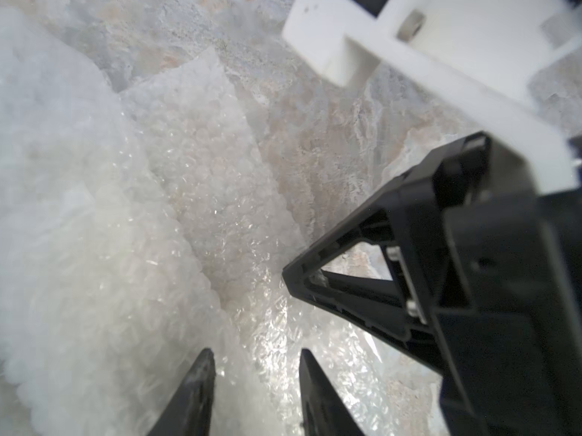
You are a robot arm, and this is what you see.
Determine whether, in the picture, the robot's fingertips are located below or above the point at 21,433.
Above.
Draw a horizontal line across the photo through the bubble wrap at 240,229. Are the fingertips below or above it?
Below.
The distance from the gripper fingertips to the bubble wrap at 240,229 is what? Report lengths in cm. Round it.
7 cm.
